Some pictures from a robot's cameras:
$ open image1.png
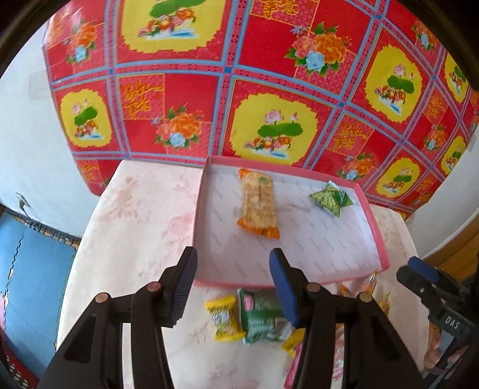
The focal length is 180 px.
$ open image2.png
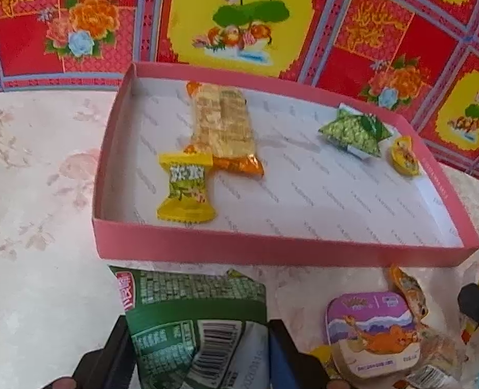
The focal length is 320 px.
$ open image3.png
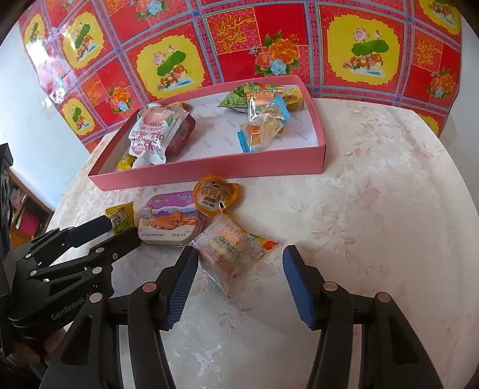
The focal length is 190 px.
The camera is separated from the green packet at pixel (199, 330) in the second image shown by 9.1 cm.
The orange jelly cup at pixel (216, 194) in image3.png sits 14.9 cm from the camera.
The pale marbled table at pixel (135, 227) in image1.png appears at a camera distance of 20.0 cm.
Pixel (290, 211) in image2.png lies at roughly 21.2 cm from the camera.
